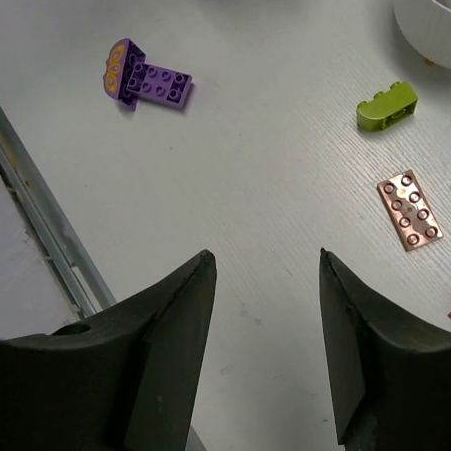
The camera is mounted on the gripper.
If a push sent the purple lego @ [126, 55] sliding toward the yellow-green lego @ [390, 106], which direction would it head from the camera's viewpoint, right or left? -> right
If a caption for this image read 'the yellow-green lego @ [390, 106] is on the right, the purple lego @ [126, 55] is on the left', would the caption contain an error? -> no
